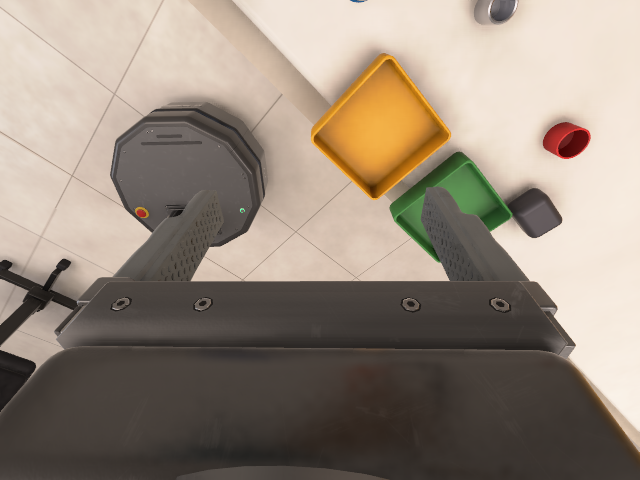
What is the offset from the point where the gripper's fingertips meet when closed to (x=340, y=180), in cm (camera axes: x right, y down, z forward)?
(9.1, -24.6, 116.1)

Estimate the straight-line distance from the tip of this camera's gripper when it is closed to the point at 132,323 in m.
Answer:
0.11

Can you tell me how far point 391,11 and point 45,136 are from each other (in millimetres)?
1496

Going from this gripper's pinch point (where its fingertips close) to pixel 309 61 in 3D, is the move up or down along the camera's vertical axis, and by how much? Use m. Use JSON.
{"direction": "up", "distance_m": 0.171}

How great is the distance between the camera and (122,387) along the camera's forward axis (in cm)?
5.5

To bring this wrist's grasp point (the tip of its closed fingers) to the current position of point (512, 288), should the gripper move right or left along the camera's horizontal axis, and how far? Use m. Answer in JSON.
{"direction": "right", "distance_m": 0.048}

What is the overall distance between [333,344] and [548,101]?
0.42 m

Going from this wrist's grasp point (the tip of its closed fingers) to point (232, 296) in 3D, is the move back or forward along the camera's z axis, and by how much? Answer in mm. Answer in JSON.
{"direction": "back", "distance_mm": 88}

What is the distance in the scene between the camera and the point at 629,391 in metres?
0.73

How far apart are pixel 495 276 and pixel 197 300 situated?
9.0 cm

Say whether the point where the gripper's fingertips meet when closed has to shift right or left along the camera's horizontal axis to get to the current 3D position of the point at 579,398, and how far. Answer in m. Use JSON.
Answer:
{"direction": "right", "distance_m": 0.045}

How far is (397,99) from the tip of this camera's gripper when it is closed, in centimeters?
23.9

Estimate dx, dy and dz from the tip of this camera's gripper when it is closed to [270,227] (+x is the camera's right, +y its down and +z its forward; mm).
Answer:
(-244, -42, 1303)

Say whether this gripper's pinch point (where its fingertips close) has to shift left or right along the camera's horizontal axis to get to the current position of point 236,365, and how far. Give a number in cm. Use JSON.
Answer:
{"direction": "left", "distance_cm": 1.7}

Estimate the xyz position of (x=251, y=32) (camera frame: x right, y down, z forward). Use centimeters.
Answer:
(-8.1, -24.4, 35.0)

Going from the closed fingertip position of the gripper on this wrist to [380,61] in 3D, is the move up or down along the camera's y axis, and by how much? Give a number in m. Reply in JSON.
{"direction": "up", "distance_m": 0.153}

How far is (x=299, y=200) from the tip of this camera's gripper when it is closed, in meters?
1.23

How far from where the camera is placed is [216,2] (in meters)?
0.33

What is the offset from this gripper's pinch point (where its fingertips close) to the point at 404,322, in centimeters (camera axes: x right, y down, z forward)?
(1.9, 3.8, -9.6)

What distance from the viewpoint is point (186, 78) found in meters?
1.08
